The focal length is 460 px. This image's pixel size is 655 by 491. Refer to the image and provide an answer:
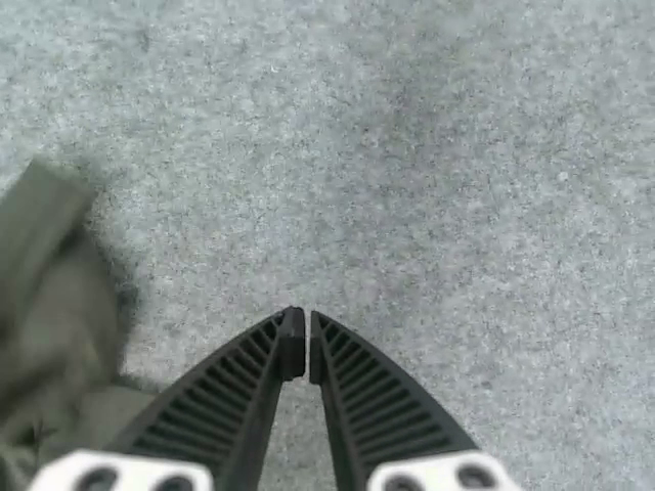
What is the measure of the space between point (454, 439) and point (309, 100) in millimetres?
221

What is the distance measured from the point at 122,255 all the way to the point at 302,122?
124 millimetres

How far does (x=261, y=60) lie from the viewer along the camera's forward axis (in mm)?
264

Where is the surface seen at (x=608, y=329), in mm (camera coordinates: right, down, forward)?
(164, 51, 281)

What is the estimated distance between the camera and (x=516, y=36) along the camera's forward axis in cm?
28.0

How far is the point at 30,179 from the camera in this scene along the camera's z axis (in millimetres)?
234

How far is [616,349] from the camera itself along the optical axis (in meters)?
0.28

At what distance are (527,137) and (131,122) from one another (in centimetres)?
22.9

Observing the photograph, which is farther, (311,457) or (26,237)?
(311,457)

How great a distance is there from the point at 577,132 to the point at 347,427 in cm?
26.1

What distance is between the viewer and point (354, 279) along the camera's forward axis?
0.27 m

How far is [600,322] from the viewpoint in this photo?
0.919 ft

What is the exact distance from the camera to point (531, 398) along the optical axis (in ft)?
0.90

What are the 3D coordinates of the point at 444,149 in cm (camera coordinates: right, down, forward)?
(6.4, -5.7, 27.3)

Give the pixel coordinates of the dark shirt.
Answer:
(46, 308)

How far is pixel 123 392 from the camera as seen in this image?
243mm

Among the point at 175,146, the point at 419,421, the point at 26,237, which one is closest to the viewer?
the point at 419,421

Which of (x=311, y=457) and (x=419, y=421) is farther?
(x=311, y=457)
